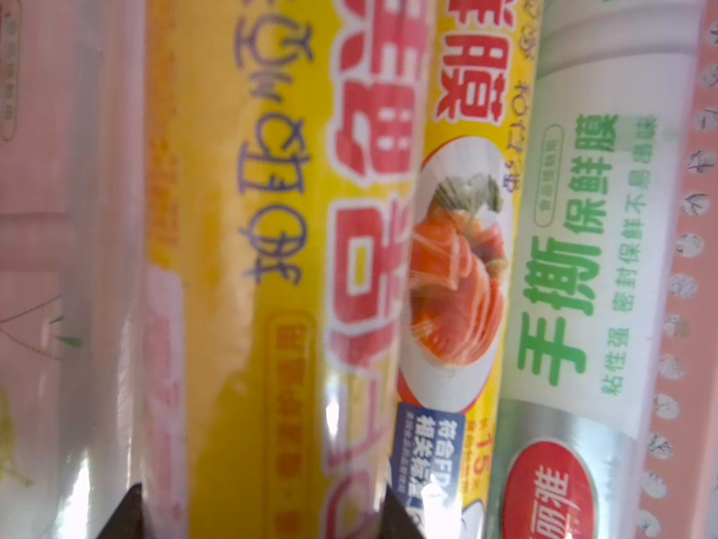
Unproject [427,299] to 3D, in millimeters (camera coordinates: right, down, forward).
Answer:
(17, 7, 132)

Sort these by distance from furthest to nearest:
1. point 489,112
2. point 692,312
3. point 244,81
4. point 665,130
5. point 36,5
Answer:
point 692,312 → point 665,130 → point 489,112 → point 36,5 → point 244,81

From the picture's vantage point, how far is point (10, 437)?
0.326ft

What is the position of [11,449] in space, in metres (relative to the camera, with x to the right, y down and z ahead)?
(-0.083, 0.041, 0.100)

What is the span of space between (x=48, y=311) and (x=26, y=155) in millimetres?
34

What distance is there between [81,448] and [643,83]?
7.24 inches

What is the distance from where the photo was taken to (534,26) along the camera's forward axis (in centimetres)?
12.9

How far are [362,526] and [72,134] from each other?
9.4 cm

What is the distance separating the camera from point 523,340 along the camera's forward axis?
0.548 feet

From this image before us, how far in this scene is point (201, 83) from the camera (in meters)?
0.044

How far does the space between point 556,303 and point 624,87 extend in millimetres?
64

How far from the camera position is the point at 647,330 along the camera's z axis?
0.167m

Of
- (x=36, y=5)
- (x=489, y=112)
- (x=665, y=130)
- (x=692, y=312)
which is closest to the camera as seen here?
(x=36, y=5)

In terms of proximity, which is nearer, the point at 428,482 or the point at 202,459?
the point at 202,459

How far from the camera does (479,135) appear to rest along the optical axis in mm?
125

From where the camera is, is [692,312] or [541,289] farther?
[692,312]

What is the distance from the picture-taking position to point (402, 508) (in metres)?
0.089

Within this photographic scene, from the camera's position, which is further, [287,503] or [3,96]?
[3,96]

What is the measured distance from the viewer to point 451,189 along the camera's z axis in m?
0.127

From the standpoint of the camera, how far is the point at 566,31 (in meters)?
0.156

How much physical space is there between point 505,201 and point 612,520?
0.107 meters

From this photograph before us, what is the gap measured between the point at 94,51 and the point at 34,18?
14mm

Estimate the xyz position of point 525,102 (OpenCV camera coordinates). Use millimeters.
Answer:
(42, -42, 131)
